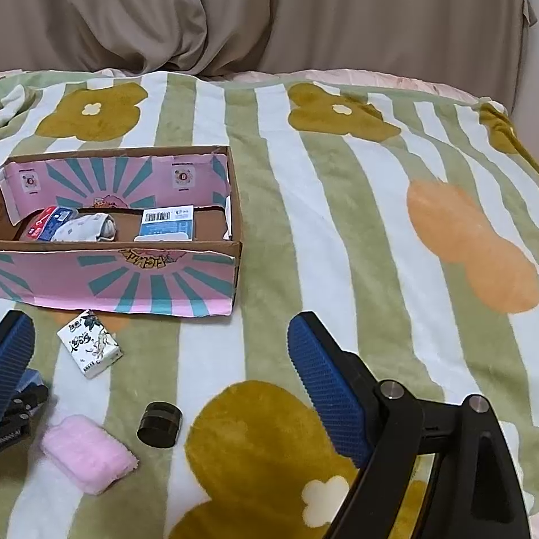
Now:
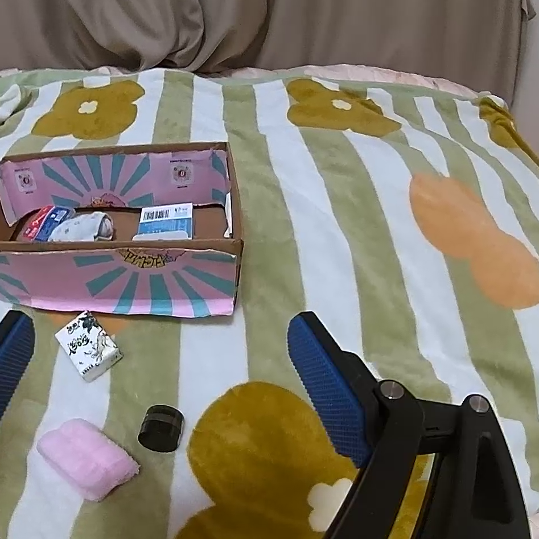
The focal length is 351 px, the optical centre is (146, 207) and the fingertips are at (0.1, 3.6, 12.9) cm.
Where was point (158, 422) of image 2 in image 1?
[157, 418]
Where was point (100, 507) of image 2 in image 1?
[99, 500]
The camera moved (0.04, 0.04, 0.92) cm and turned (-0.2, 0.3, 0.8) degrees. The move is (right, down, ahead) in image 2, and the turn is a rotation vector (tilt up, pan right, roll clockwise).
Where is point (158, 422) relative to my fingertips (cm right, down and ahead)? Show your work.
Same point in image 1: (157, 418)
Lens distortion: too large to triangulate
Depth ≈ 23.7 cm
Right of the camera ≈ 0.9 cm
Down from the camera ≈ 16.8 cm
From the fingertips = (right, down, depth) - fingertips = (0.9, 16.8, 23.7) - (0.1, 3.6, 12.9) = (0.8, 13.2, 10.8) cm
Is that point where the fingertips would close? no
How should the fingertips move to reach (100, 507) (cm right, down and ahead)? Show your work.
Same point in image 1: (99, 500)
Lens distortion: too large to triangulate
Depth ≈ 20.7 cm
Right of the camera ≈ -3.8 cm
Down from the camera ≈ 24.6 cm
From the fingertips = (right, down, depth) - fingertips = (-3.8, 24.6, 20.7) - (0.1, 3.6, 12.9) = (-3.9, 21.0, 7.8) cm
Is that point where the fingertips would close? no
